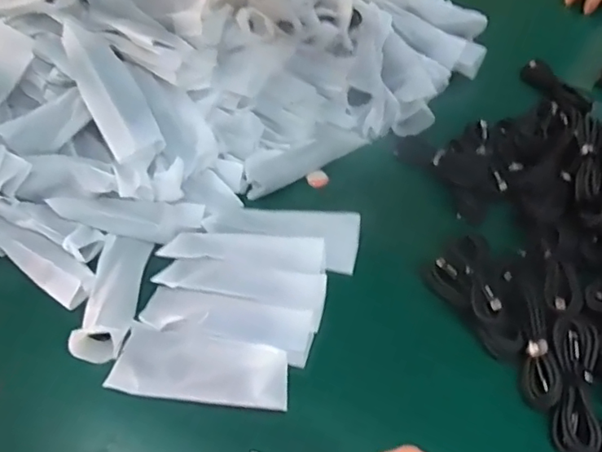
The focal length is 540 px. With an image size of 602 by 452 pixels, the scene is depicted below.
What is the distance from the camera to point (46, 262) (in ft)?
1.735

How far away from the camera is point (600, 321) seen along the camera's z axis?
1.521 feet

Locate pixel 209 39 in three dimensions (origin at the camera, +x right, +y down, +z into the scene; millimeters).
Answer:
(-96, -197, 581)

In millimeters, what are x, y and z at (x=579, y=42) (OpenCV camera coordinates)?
(426, -280, 808)

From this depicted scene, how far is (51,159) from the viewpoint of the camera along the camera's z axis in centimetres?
56.2

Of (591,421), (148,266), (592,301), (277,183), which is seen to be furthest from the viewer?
(277,183)

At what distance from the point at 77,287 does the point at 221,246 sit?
0.136m

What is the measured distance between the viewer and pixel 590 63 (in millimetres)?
812

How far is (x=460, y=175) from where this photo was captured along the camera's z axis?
59.8 centimetres

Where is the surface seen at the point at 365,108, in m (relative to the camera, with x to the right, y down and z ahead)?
(0.076, -0.137, 0.635)

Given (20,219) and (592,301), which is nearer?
(592,301)

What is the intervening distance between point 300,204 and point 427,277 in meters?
0.165

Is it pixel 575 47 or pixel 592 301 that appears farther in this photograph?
pixel 575 47

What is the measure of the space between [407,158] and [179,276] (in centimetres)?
28.6

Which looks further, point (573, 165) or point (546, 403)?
point (573, 165)

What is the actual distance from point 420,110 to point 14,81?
0.445 meters

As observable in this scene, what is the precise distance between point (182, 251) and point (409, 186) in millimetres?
256

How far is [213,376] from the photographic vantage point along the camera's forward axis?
17.94 inches

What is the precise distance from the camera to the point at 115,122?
0.553 meters

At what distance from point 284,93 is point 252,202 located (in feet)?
0.415

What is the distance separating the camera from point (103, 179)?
1.785ft

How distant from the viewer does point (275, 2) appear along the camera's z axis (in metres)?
0.617

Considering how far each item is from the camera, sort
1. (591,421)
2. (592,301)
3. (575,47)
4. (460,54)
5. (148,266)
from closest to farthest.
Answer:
(591,421), (592,301), (148,266), (460,54), (575,47)
